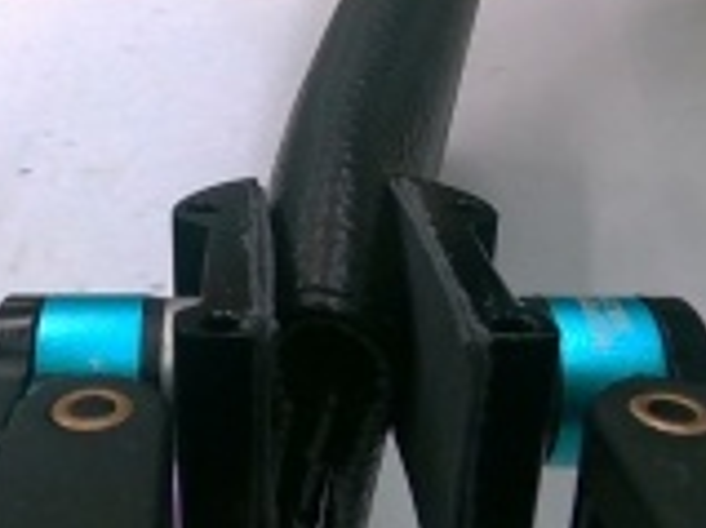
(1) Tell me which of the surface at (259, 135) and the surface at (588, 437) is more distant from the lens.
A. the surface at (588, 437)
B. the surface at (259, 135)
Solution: B
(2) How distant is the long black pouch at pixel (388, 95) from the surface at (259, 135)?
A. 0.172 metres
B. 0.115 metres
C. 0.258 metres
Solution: A
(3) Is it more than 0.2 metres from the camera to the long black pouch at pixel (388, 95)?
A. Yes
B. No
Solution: B
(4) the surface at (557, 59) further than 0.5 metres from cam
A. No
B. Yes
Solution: A
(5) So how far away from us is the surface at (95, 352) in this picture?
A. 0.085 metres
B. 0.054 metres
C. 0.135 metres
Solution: A
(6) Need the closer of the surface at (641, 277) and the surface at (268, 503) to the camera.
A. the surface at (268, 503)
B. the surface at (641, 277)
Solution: A
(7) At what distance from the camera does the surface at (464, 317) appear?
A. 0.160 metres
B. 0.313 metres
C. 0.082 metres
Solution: C
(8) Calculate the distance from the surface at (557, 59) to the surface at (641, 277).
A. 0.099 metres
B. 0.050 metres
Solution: A
